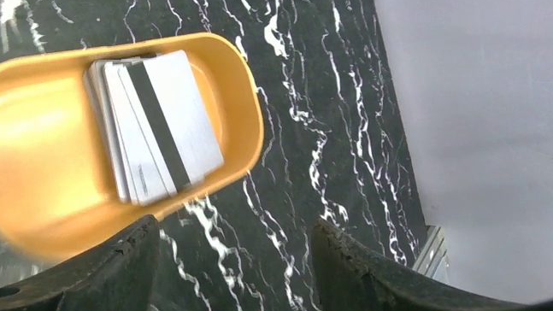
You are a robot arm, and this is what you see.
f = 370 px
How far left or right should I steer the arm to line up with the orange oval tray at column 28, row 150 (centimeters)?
12 centimeters left
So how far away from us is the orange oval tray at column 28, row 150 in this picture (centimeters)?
About 21 centimeters
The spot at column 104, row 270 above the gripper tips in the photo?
No
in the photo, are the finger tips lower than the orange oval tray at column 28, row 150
Yes
